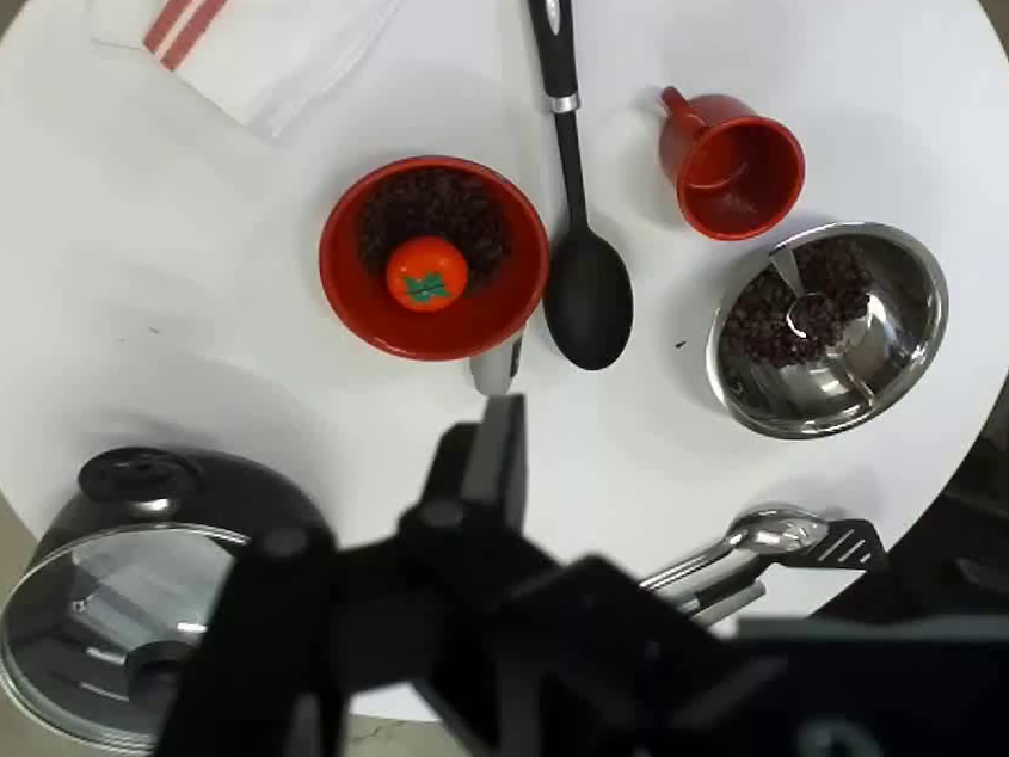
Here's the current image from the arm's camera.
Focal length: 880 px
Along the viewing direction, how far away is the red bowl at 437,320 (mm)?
Approx. 674 mm.
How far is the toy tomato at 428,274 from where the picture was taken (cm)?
Approx. 64.7 cm.
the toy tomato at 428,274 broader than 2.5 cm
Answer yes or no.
Yes.
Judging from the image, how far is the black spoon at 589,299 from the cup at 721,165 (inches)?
Approx. 5.7 in.
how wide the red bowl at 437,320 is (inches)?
Approx. 6.5 in.
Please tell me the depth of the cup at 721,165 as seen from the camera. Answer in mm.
Approx. 652 mm.
